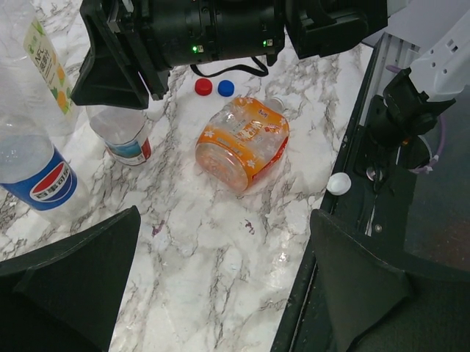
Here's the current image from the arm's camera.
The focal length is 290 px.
- A cursor meant for the tall bottle at 34,87 was placed on the red cap at 203,87 by mistake. Which direction, as seen in this photo, corrects it: right or left?
- Left.
- From the viewpoint of someone looking out from the camera, is the tall bottle at 34,87 on their right or left?
- Left.
- Applying a synthetic depth-of-field filter focused right near the lens, which would lose more detail, the tall bottle at 34,87 or the blue cap at 225,88?
- The blue cap.
